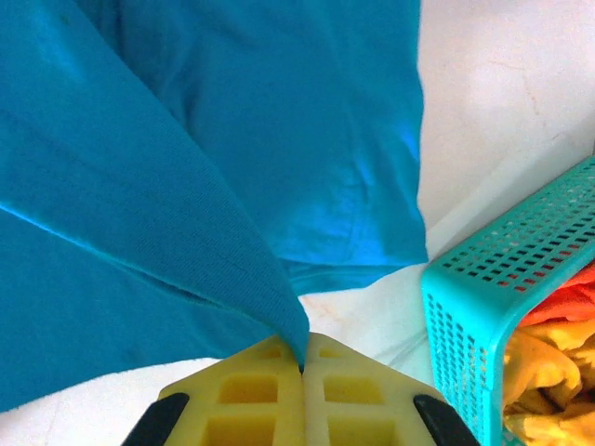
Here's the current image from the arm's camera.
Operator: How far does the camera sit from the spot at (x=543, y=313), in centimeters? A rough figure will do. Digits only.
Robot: 28
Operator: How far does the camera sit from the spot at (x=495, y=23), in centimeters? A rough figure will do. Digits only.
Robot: 28
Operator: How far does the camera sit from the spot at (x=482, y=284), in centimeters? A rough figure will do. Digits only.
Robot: 28
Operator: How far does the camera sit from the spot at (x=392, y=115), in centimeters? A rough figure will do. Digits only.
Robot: 26
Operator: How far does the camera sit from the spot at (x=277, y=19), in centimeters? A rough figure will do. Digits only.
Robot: 20
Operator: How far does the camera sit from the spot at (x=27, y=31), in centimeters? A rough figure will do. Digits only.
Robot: 14
